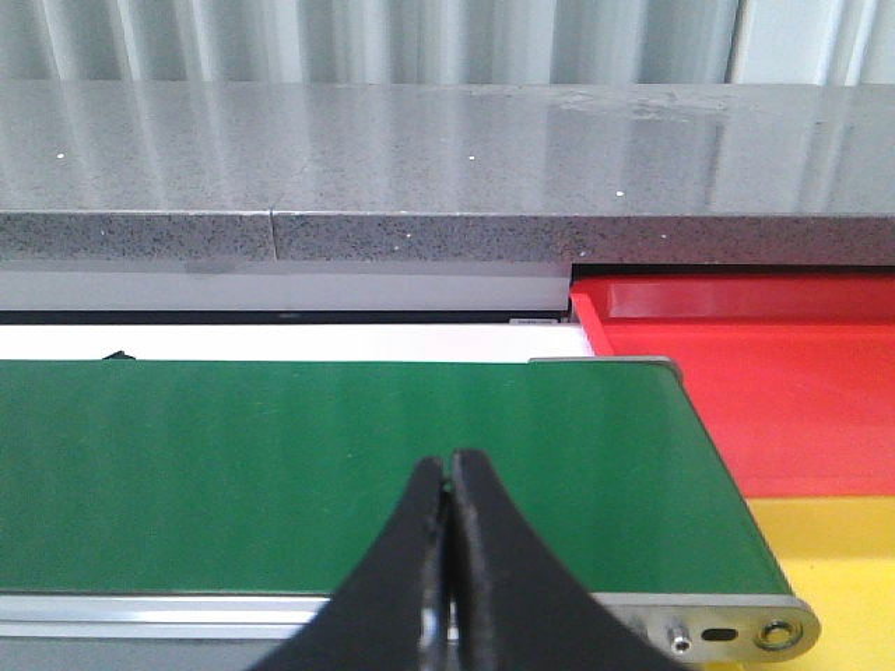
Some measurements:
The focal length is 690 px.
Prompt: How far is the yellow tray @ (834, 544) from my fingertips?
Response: Around 29.2 centimeters.

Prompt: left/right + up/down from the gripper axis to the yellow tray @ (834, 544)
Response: Right 18.2 centimeters and down 14.6 centimeters.

